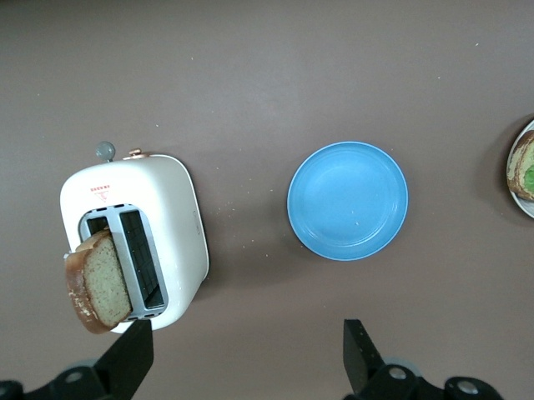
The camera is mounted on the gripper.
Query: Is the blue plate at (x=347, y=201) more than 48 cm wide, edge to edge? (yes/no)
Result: no
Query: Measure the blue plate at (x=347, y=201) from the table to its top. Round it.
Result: 2 cm
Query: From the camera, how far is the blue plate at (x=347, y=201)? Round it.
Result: 55 cm
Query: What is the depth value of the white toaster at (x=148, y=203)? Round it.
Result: 39 cm
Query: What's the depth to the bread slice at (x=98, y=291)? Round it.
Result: 35 cm
